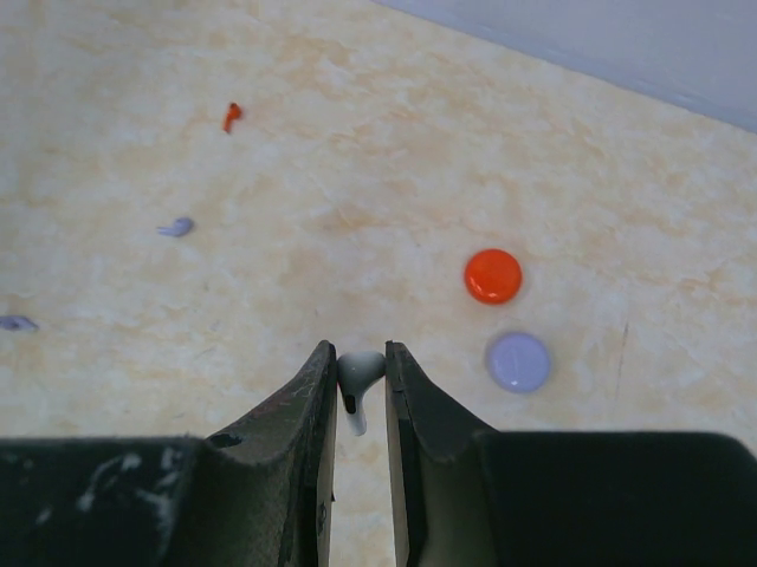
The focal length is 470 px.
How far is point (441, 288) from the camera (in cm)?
41.1
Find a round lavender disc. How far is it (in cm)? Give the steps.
Position in the image: (518, 365)
Endpoints: (486, 363), (550, 363)
Span in the image = 550 - 486 = 64 px
Physical span ~ 5.0 cm
Distance from the camera = focal length * physical span / span in the image = 470 * 5.0 / 64 = 36.7 cm
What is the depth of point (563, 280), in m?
0.408
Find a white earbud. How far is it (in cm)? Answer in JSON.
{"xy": [361, 369], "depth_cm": 14.4}
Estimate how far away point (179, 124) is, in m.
0.477
